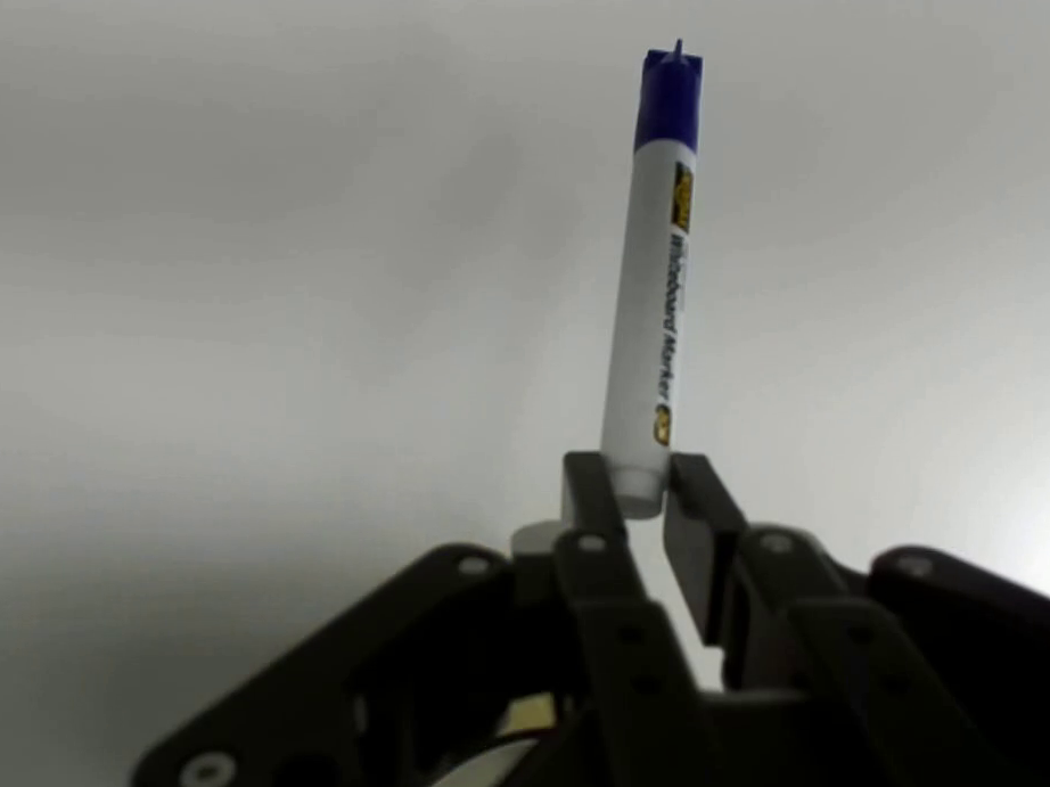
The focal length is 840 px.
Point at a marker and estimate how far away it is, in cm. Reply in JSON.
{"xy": [649, 308], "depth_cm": 17.4}
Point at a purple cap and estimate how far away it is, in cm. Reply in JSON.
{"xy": [667, 103], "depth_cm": 19.3}
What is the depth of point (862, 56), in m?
0.325
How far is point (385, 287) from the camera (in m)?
0.278
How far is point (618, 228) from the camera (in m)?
0.301
